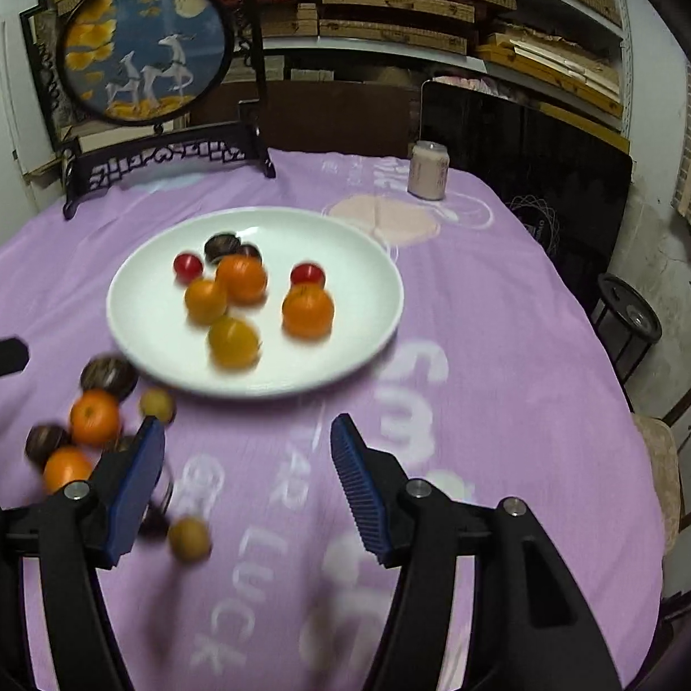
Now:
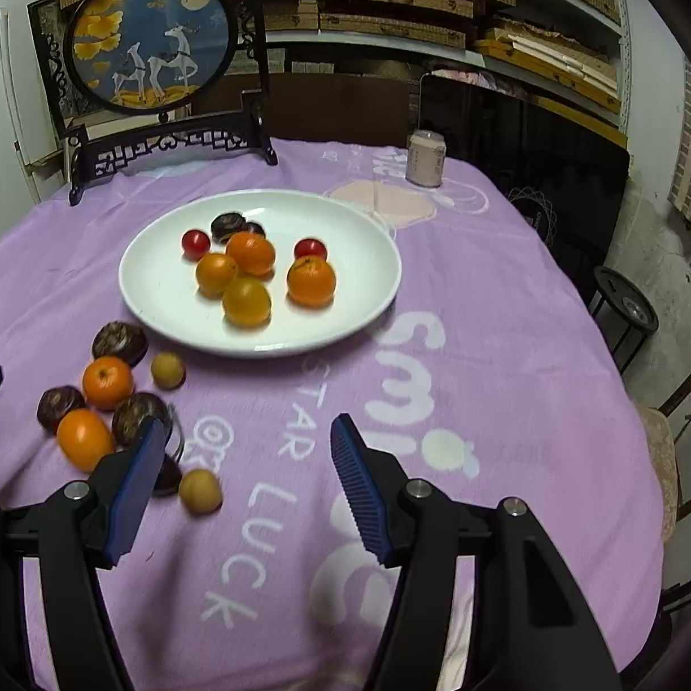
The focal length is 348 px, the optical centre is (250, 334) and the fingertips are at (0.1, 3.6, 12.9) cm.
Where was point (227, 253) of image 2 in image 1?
[216, 280]
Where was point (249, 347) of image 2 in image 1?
[240, 388]
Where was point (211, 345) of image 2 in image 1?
[200, 385]
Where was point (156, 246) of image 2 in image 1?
[146, 271]
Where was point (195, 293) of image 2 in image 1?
[184, 324]
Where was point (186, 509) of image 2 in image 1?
[175, 555]
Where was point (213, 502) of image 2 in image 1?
[202, 550]
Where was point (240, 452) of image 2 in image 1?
[231, 496]
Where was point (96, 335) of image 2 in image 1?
[84, 368]
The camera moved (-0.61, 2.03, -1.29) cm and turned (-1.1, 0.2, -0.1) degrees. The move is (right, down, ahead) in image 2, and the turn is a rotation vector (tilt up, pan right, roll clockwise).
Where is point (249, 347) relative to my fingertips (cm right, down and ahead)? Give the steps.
Same point in image 1: (240, 388)
Lens distortion: small
With the camera's turn undone = (240, 388) rotated by (1.1, -0.2, 0.1) degrees = (239, 381)
Shift in y = 381 - 347 = 34 px
Pixels from centre = 381 - 334 = 47 px
Depth = (focal length * move down - pixels from centre * move ahead) / shift = (348 * 2.03 - 47 * (-1.29)) / 34 = (706.44 - (-60.63)) / 34 = 767.07 / 34 = 22.6 cm
Right of the camera = (x - centre x) * depth / focal length = (249 - 250) * 22.6 / 348 = -0.1 cm
Down from the camera = (y - centre y) * depth / focal length = (347 - 334) * 22.6 / 348 = 0.8 cm
From the fingertips = (right, down, depth) - fingertips = (-0.1, 0.8, 22.6) - (0.1, 3.6, 12.9) = (-0.2, -2.8, 9.7) cm
Between the fingers? no
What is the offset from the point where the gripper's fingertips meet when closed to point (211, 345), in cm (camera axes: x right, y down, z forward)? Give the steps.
Same point in image 1: (200, 385)
Lens distortion: small
With the camera's turn undone = (200, 385) rotated by (1.1, -0.2, 0.1) degrees = (199, 378)
Shift in y = 378 - 345 = 33 px
Pixels from centre = 378 - 334 = 44 px
Depth = (focal length * move down - pixels from centre * move ahead) / shift = (348 * 2.03 - 44 * (-1.29)) / 33 = (706.44 - (-56.76)) / 33 = 763.2 / 33 = 23.1 cm
Right of the camera = (x - centre x) * depth / focal length = (211 - 250) * 23.1 / 348 = -2.6 cm
Down from the camera = (y - centre y) * depth / focal length = (345 - 334) * 23.1 / 348 = 0.7 cm
From the fingertips = (right, down, depth) - fingertips = (-2.6, 0.7, 23.1) - (0.1, 3.6, 12.9) = (-2.7, -2.9, 10.2) cm
Between the fingers? no
